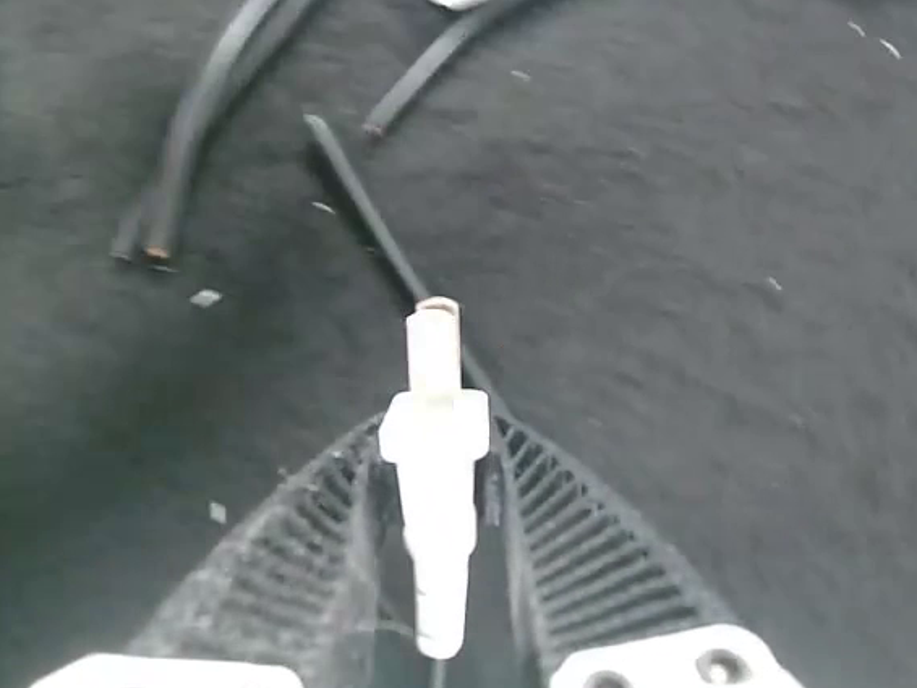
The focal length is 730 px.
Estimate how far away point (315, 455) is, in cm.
14.5
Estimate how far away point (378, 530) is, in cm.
10.6
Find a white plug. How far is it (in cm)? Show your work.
Position in the image: (433, 433)
Opposite edges: (434, 298), (434, 658)
Size in pixels = 658 − 298 = 360 px
True size ≈ 5.9 cm
Depth = focal length × true size ÷ size in pixels = 730 × 5.9 ÷ 360 = 12.0 cm
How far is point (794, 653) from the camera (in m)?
0.161
